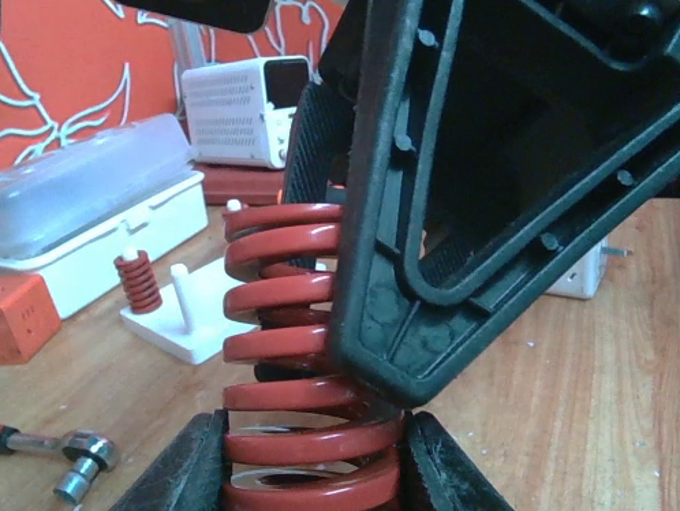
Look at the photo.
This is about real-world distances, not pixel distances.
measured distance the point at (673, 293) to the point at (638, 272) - 3.7cm.
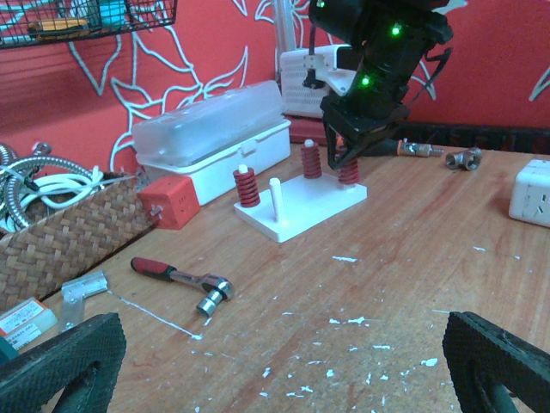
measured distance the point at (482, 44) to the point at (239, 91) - 44.0cm.
